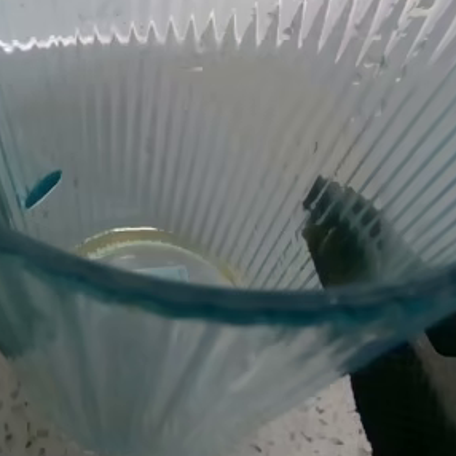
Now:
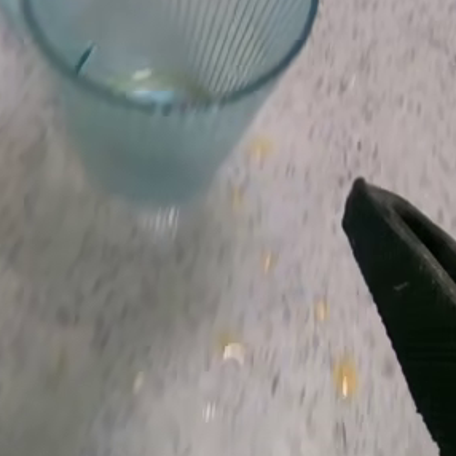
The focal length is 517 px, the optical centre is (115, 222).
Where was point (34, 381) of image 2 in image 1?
out of view
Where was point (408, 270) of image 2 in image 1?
on the gripper
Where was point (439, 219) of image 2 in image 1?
out of view
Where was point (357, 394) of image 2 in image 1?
out of view
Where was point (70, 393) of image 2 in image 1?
out of view
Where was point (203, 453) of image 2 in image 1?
out of view
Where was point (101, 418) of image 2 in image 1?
out of view
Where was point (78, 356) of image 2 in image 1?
out of view
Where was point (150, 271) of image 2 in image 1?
out of view
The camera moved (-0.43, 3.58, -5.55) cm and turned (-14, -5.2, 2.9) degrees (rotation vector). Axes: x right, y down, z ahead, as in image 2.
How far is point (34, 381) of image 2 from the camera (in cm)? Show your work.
Match in image 1: out of view, so can't triangulate
Estimated depth: about 21.6 cm
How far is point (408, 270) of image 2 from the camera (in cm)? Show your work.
Match in image 1: it moves with the camera, so can't triangulate
Estimated depth: about 9.4 cm
